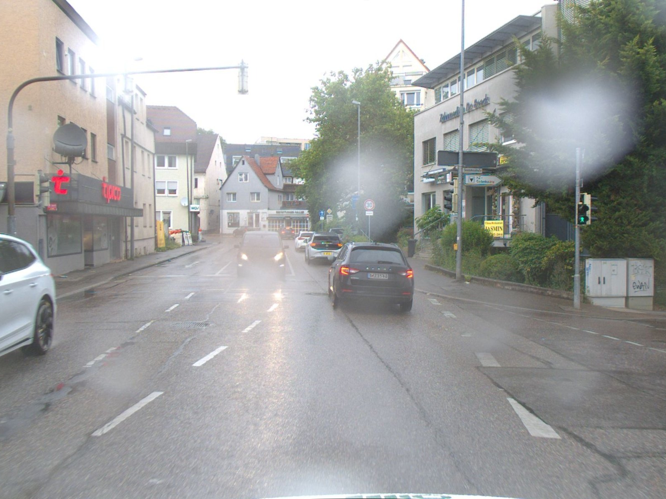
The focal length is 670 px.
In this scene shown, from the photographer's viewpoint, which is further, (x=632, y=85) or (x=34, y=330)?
(x=632, y=85)

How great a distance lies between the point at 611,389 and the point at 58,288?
7600 mm

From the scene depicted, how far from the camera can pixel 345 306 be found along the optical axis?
46.5ft

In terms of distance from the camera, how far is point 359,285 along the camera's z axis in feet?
45.4

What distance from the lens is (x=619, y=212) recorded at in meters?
19.5

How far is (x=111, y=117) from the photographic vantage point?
33.3 metres

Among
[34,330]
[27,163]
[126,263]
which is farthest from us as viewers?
[126,263]

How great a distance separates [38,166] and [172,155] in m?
50.4

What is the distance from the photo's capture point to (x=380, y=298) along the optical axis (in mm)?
13942

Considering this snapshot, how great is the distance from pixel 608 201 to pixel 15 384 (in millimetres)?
17986

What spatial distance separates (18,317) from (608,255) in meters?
17.7

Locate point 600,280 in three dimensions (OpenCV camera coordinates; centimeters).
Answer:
(809, 91, 2000)

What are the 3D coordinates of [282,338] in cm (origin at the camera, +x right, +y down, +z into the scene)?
(-78, 131, 1049)

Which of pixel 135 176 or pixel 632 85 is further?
pixel 135 176

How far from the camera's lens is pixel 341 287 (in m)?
14.0

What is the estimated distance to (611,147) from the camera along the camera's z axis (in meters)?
19.1

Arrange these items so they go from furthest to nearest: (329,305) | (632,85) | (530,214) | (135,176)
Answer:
(135,176) → (530,214) → (632,85) → (329,305)

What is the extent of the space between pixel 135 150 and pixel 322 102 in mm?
17558

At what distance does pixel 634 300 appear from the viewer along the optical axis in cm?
2020

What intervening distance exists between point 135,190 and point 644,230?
89.0 ft

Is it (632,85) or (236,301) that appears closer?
(236,301)

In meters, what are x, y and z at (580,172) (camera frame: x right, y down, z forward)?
(7.55, -2.22, 20.13)

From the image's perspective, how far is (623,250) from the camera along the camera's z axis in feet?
66.9
